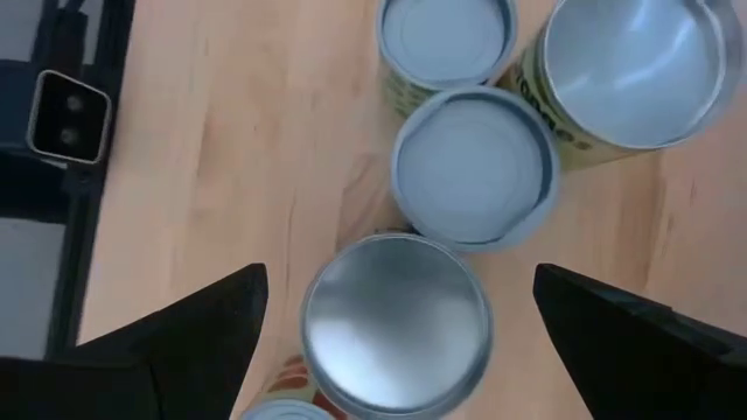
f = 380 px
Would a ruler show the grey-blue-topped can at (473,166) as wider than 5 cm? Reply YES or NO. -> YES
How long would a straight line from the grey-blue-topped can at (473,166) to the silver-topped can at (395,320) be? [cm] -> 6.7 cm
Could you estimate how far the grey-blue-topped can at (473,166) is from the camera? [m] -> 0.150 m
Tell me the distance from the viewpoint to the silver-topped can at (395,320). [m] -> 0.131 m
